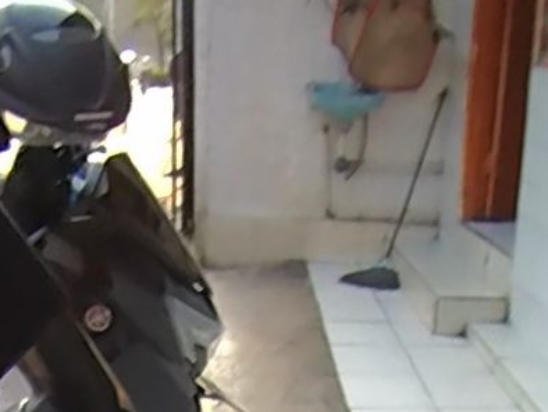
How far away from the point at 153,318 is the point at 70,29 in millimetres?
555

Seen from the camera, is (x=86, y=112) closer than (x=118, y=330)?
Yes

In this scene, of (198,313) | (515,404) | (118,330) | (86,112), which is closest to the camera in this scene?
(86,112)

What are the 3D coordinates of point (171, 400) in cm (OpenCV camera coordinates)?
(-19.7, 37.4, 150.8)

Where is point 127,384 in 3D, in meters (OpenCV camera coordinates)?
(-0.272, 0.331, 1.456)

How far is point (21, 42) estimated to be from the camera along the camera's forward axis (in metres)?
1.293

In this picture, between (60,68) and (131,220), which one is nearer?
(60,68)

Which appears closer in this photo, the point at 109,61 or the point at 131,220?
the point at 109,61

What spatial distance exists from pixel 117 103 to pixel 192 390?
604 mm

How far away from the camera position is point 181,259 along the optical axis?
169.8 centimetres

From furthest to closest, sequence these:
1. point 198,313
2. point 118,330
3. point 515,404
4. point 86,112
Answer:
1. point 515,404
2. point 198,313
3. point 118,330
4. point 86,112

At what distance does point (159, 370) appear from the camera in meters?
1.505

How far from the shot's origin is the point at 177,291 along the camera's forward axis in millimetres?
1578

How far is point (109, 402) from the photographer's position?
1.498 metres

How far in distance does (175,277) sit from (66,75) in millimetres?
502

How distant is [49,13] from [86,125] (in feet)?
1.042

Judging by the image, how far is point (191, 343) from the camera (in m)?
1.614

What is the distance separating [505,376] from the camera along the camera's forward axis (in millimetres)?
2802

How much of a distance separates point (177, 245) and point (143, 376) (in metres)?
0.349

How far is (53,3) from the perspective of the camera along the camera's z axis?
1468 mm

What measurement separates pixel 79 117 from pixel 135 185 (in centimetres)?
42.2

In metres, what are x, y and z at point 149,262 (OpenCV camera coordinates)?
(-0.248, 0.113, 1.572)

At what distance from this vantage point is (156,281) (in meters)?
1.560
